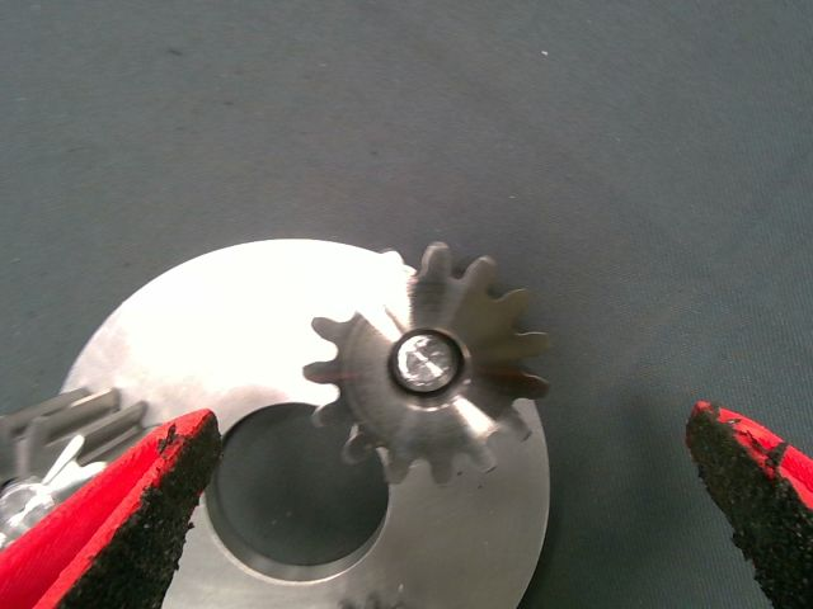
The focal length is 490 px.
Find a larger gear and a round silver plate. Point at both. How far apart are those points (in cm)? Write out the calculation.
Larger gear: pixel (427, 373), depth ≈ 9.6 cm
Round silver plate: pixel (216, 335), depth ≈ 12.9 cm
Offset across the image ≈ 5.5 cm
Depth offset = 12.9 - 9.6 = 3.3 cm
Distance = sqrt(offset across the image^2 + depth offset^2) = sqrt(5.5^2 + 3.3^2) = 6.4 cm
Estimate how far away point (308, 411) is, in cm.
13.6
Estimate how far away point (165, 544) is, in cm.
7.5
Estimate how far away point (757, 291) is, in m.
0.135
